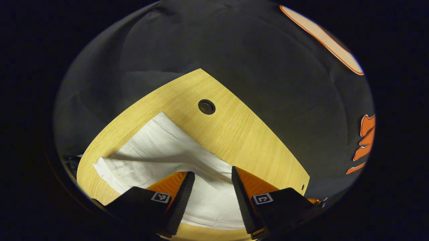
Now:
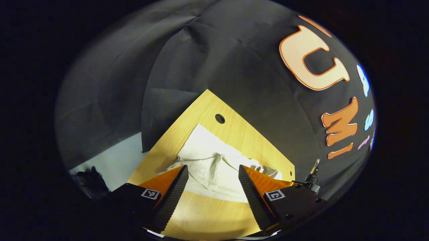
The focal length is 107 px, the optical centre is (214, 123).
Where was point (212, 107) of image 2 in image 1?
[198, 91]
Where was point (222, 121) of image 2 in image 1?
[211, 110]
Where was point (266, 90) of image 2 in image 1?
[282, 61]
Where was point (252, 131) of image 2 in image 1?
[263, 129]
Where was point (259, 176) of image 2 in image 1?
on the gripper
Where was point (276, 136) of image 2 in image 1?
[296, 141]
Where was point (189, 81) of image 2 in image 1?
[170, 56]
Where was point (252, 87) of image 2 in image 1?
[258, 55]
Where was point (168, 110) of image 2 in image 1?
hidden
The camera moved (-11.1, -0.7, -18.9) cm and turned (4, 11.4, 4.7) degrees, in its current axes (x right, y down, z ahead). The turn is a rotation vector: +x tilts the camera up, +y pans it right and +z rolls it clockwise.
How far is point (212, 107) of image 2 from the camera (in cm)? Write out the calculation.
Match in image 1: (198, 91)
Lens distortion: too large to triangulate
Estimated depth ≈ 50.6 cm
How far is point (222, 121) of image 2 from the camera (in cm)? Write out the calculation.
Match in image 1: (211, 110)
Lens distortion: small
Without the rotation = (211, 110) rotated by (-4, -11.4, -4.7) degrees = (189, 118)
Parallax in x = 189 - 222 = -33 px
Pixels from centre = 189 - 214 = -25 px
Depth = (focal length * move right - pixels from centre * move ahead) / parallax = (107 * (-11.1) - (-25) * (-18.9)) / (-33) = (-1187.7 - 472.5) / (-33) = -1660.2 / (-33) = 50.3 cm
